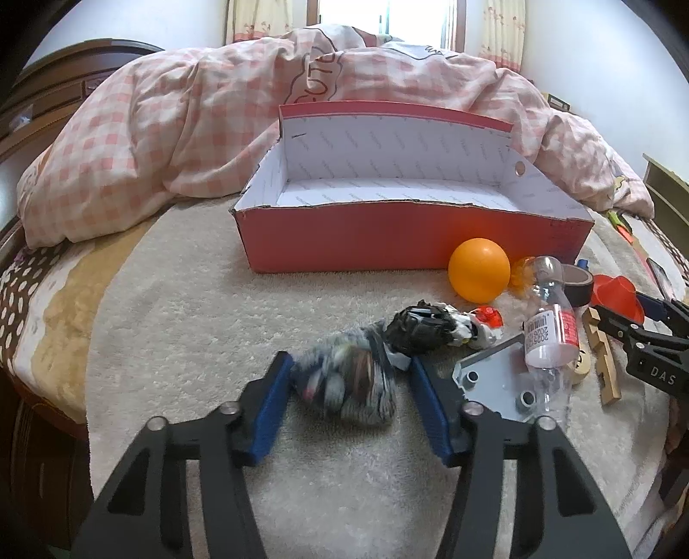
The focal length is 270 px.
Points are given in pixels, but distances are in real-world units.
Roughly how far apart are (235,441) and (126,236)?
0.995ft

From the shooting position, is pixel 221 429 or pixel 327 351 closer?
pixel 221 429

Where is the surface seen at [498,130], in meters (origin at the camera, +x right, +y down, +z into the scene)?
(0.177, -0.188, 0.237)

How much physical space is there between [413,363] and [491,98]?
1.186 feet

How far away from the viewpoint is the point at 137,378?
107 mm

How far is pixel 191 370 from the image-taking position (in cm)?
11.6

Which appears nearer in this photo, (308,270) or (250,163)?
(308,270)

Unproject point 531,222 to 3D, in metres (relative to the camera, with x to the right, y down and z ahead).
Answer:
(0.126, -0.046, 0.148)

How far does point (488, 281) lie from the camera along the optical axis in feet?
0.436

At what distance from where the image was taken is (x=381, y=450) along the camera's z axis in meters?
0.094

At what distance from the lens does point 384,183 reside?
0.273 metres

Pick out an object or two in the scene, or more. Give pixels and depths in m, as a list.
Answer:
- rumpled pink checked duvet (181, 128): 0.214 m

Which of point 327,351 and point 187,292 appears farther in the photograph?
point 187,292

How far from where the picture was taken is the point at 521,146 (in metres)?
0.259

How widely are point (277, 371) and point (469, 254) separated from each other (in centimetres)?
11.7

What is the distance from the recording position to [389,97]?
243mm

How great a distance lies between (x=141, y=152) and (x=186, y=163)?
0.210 feet

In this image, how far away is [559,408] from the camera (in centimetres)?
9.8
